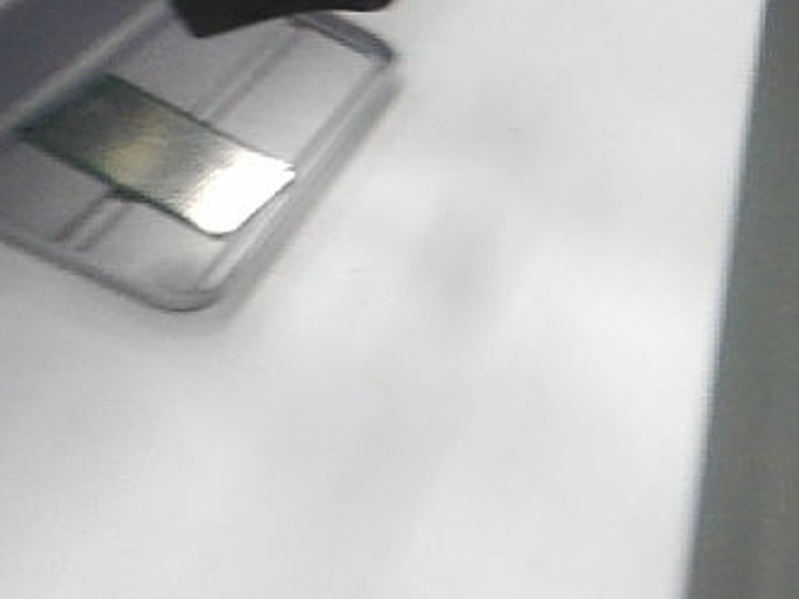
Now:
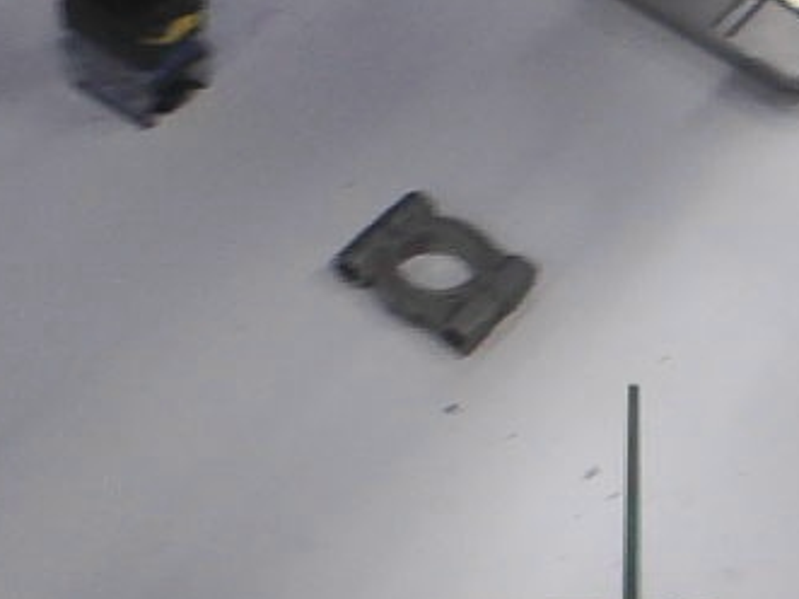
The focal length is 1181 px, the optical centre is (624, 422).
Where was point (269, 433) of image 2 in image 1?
out of view
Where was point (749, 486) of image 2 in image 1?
out of view
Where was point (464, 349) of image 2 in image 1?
out of view
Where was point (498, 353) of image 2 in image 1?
out of view
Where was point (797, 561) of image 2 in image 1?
out of view
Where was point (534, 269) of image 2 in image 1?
out of view
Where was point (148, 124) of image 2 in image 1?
out of view
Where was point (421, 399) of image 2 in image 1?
out of view
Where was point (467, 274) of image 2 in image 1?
out of view
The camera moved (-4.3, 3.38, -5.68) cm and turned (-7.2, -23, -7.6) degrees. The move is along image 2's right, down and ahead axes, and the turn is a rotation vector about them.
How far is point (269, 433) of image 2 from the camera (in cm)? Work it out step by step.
Match in image 1: out of view, so can't triangulate
Depth by eye ≈ 34.3 cm
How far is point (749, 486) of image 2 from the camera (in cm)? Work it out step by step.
Match in image 1: out of view, so can't triangulate
Depth by eye ≈ 36.8 cm
